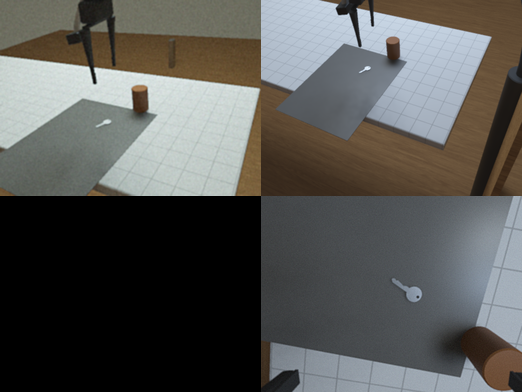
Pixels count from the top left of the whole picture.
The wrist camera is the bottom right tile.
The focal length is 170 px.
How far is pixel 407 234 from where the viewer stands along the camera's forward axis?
219 mm

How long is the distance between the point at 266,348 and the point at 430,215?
1.557 metres

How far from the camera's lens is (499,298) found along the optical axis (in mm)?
223

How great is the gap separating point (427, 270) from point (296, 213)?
181mm

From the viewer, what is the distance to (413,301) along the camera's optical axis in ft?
0.745

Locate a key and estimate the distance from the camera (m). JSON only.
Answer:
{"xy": [409, 291], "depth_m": 0.225}

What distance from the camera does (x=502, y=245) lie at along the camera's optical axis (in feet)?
0.702

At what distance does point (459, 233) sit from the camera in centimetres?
21.4

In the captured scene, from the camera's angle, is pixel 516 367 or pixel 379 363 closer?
pixel 516 367

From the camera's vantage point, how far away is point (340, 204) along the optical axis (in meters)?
0.220

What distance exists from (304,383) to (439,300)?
0.780 feet

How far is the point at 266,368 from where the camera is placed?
1336 millimetres

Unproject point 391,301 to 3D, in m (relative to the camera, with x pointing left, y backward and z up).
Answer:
(-0.001, -0.233, -0.011)

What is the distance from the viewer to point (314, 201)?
221 millimetres

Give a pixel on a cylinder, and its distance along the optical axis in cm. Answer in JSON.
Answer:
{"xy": [493, 357], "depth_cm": 16.2}

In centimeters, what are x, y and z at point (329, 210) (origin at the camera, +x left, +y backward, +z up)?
(7.6, -22.1, 10.4)

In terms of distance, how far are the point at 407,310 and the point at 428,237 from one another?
100 millimetres
